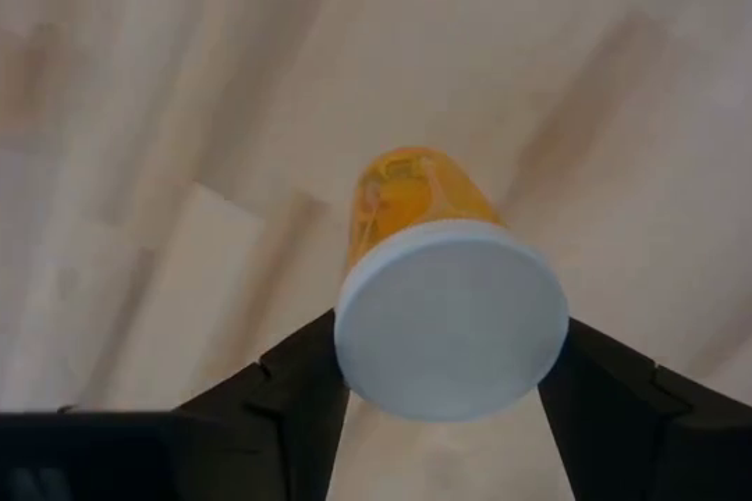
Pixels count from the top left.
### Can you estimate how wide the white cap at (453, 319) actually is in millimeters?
43 mm

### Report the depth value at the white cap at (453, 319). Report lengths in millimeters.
83 mm

